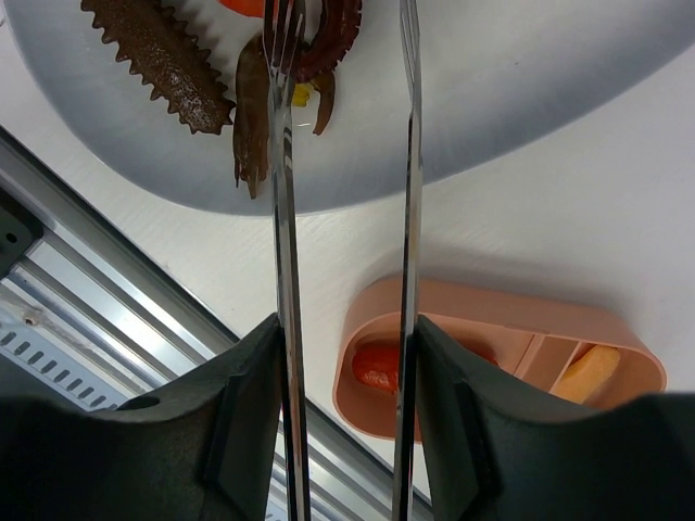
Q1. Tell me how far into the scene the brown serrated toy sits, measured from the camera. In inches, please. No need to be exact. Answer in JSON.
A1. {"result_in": 7}

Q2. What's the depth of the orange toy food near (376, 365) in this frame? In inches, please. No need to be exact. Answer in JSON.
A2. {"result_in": 10}

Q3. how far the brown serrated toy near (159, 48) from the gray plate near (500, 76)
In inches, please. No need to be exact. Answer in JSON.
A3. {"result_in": 6}

